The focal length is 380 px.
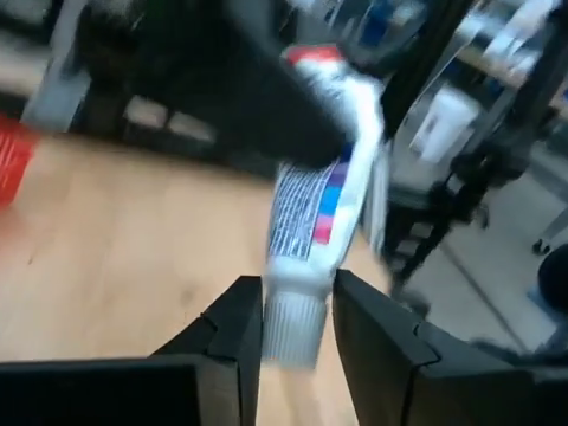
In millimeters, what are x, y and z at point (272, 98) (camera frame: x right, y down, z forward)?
(-3, -34, 115)

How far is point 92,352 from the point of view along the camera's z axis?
0.859ft

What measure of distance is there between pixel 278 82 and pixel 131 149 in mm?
415

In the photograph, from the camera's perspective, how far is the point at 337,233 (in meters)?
0.105

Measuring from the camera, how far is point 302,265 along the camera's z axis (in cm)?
10.3

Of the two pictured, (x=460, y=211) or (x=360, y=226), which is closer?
(x=360, y=226)

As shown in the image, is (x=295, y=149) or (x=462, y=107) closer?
(x=295, y=149)

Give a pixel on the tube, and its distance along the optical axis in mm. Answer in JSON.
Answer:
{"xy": [315, 225], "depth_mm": 106}

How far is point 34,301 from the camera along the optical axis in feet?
0.894

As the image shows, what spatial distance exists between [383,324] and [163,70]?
0.359 ft

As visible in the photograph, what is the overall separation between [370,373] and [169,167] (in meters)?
0.448

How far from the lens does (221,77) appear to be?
4.82 inches

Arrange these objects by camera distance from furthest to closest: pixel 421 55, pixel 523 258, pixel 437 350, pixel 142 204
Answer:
pixel 523 258, pixel 421 55, pixel 142 204, pixel 437 350

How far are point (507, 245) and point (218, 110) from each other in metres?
3.297

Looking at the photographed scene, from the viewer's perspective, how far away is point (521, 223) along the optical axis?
3.354 m

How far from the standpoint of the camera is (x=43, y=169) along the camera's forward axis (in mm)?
385

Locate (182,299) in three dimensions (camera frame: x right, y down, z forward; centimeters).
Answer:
(-8.9, 7.6, 33.0)

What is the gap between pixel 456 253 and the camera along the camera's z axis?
2499 mm
